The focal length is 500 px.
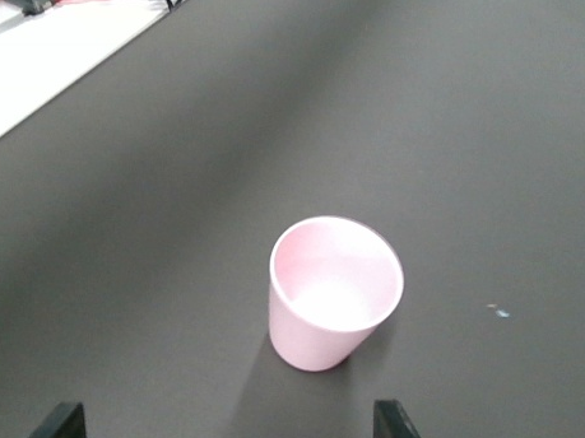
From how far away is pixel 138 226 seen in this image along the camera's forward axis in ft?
1.242

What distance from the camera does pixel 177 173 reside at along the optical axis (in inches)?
16.54

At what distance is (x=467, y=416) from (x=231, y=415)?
0.153 m

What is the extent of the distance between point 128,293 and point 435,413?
0.222 metres

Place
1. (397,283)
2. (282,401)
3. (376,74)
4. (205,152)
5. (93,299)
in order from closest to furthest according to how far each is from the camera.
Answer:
(397,283), (282,401), (93,299), (205,152), (376,74)

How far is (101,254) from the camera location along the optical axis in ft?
1.170

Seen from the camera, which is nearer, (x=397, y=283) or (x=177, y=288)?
(x=397, y=283)

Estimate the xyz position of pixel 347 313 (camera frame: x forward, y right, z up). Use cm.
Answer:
(34.0, 3.7, -6.6)

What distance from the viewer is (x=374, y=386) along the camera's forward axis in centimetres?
32.4

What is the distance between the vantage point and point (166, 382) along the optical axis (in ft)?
0.991

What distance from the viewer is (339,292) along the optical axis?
13.36 inches

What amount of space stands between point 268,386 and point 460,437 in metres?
0.126

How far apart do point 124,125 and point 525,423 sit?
1.305 ft

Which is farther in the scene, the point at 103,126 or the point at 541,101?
the point at 541,101

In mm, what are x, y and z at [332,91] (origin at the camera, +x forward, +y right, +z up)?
(530, 41, 134)

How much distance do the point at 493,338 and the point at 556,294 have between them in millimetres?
76

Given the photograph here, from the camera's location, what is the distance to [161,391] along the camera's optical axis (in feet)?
0.978

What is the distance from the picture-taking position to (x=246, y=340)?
1.084 feet

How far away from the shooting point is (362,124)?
1.649 ft

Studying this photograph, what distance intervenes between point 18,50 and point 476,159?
478mm

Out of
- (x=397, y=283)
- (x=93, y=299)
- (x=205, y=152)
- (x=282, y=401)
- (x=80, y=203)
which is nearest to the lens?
(x=397, y=283)

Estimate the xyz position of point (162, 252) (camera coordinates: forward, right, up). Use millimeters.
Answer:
(366, -98, -26)
